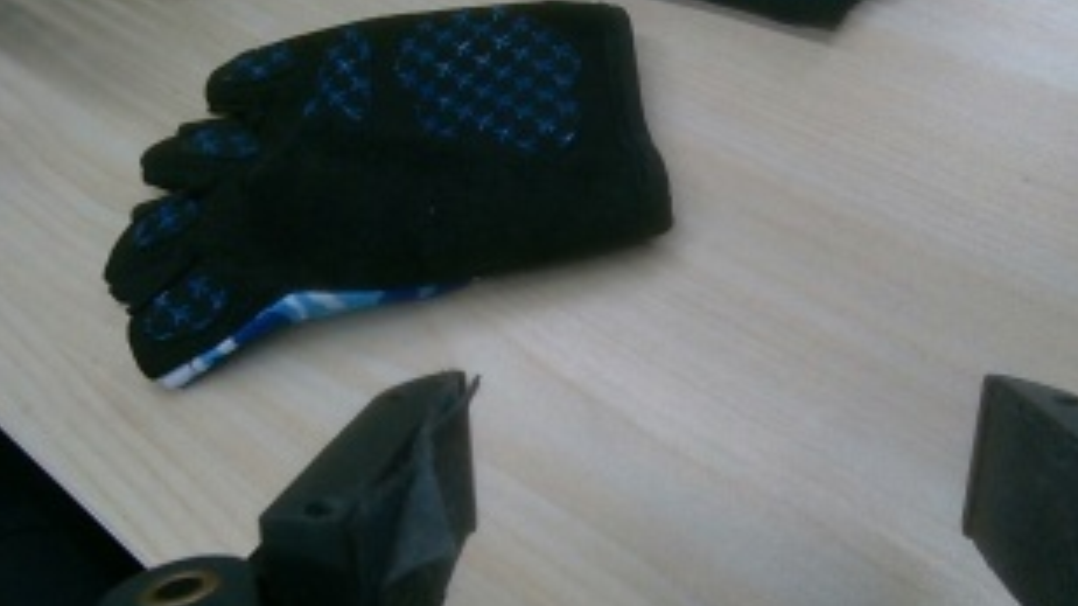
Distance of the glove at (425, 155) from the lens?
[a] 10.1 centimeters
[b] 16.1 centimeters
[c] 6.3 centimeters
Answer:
[b]
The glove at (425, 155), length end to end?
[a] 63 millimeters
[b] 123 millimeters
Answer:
[b]
